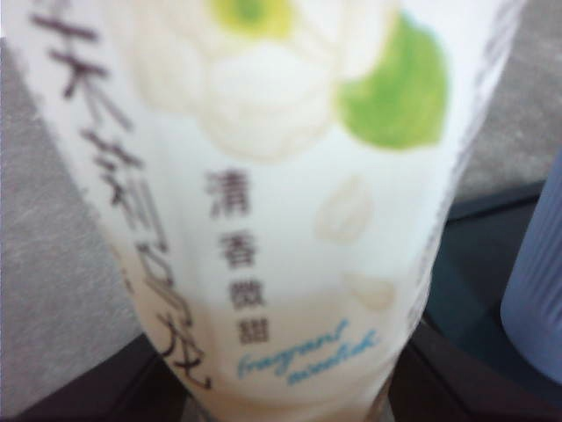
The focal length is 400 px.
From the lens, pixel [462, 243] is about 21.5 cm away.
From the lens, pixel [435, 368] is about 8.0 cm away.
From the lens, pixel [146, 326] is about 6.4 cm away.
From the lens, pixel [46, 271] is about 21.3 cm away.
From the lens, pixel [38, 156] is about 28.9 cm away.
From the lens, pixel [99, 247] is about 22.4 cm away.
